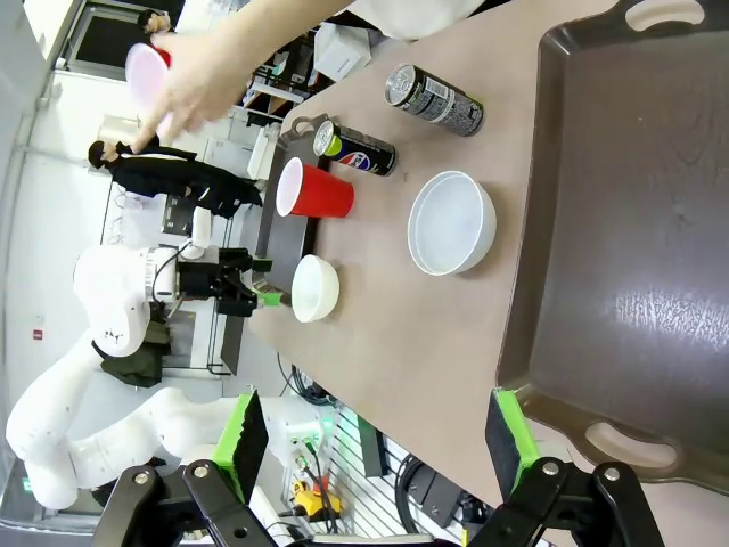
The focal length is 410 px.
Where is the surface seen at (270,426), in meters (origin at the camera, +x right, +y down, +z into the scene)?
(-0.232, 0.336, 0.906)

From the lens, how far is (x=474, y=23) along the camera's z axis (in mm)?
472

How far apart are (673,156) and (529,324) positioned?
20.1 cm

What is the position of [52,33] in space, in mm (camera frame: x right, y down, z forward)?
(-2767, -2171, 2339)

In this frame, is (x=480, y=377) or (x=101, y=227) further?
(x=101, y=227)

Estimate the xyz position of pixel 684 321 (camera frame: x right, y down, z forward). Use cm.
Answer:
(23.7, 3.0, 24.8)

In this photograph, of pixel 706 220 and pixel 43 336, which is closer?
pixel 706 220

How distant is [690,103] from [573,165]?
13.1 centimetres

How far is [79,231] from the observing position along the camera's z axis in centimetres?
303.8

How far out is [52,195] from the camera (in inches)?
113.04

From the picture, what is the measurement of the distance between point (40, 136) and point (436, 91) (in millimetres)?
3992

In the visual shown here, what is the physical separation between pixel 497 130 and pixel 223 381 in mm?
3832

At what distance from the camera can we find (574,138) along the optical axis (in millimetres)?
344

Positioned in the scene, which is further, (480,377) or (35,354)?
(35,354)

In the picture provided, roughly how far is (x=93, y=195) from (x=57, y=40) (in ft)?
5.14

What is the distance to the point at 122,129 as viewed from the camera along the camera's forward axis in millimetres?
3093

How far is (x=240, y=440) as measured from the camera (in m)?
0.11

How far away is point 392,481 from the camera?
0.72m

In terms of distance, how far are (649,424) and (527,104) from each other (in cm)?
33.7

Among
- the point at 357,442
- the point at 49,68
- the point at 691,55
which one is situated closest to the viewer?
the point at 691,55

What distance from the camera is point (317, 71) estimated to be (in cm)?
283.7

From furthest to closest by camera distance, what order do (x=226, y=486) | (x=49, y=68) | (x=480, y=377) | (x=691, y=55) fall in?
1. (x=49, y=68)
2. (x=480, y=377)
3. (x=691, y=55)
4. (x=226, y=486)

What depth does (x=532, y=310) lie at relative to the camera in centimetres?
36.5
